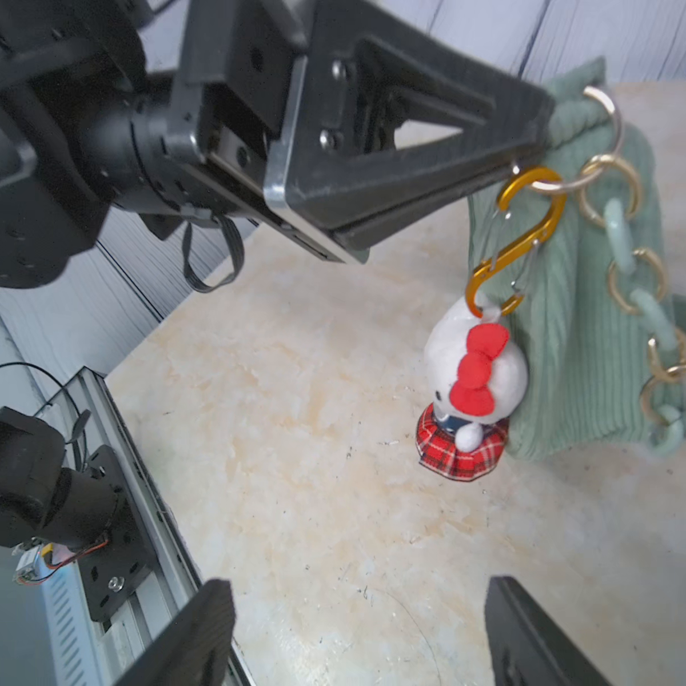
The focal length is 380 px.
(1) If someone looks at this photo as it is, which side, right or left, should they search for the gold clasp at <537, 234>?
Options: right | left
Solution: right
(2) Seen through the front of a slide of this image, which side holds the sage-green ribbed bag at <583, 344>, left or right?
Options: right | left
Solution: right
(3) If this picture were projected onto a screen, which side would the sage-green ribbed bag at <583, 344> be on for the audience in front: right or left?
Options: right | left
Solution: right
